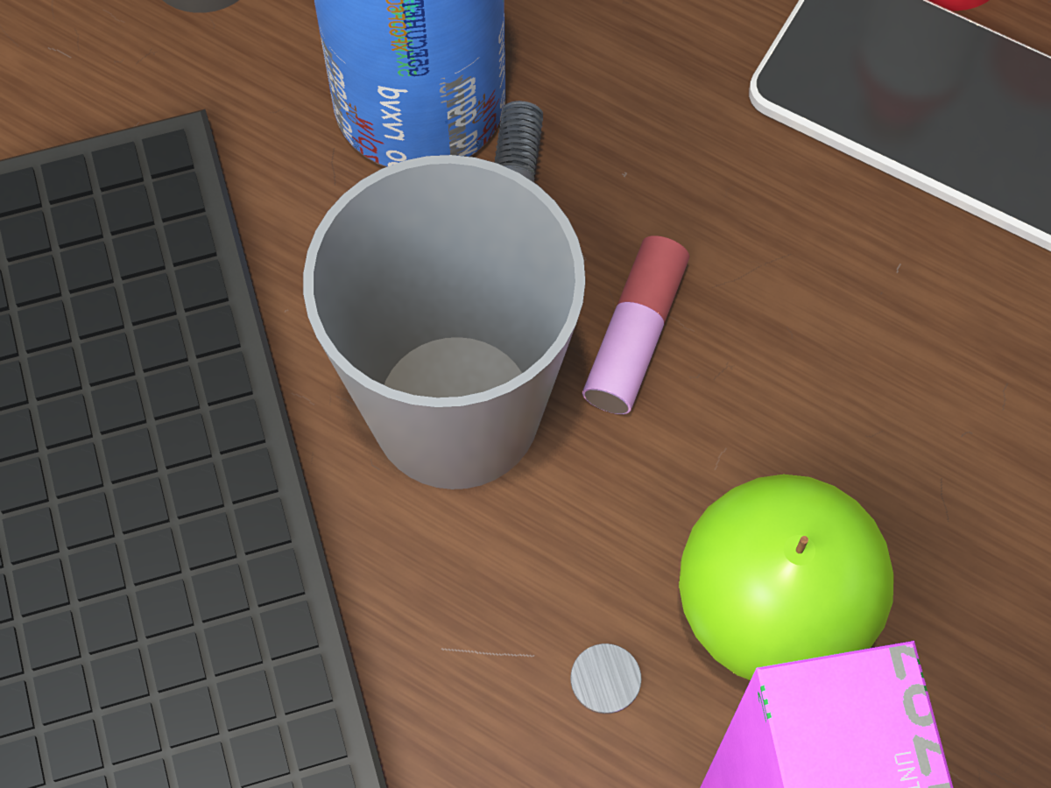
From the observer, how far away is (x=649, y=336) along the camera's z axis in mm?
640

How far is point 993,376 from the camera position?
2.137 ft

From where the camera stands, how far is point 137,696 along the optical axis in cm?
58.7

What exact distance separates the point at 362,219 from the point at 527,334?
8.3 centimetres

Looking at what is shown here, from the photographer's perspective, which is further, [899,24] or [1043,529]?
[899,24]

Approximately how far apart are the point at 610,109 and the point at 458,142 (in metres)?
0.066

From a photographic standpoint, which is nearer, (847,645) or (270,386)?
(847,645)

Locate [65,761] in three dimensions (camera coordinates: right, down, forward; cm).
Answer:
(-14.8, 11.8, 57.9)

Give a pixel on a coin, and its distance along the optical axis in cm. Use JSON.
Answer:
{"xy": [605, 678], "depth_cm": 60.5}

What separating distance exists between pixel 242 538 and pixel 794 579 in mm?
186

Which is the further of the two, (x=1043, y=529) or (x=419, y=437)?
(x=1043, y=529)

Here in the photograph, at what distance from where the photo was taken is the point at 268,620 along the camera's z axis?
0.598m

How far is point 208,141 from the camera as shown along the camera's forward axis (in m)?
0.673

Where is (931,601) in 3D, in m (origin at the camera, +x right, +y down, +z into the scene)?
(0.139, 0.071, 0.618)

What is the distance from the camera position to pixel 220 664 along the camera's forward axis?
59.2cm

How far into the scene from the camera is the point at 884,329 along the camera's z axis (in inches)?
25.93

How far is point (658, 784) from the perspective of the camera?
593 millimetres

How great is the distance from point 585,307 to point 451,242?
0.258 feet
